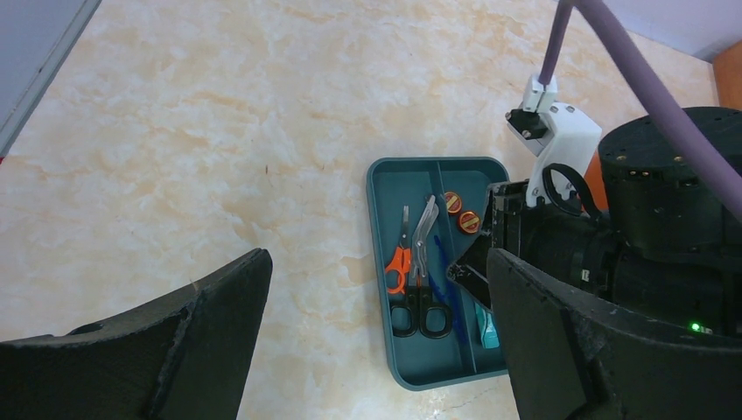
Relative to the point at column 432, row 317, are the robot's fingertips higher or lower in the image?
higher
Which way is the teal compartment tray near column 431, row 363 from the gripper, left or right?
right
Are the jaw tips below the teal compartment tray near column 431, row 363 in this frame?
no
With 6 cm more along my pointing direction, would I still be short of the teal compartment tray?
no
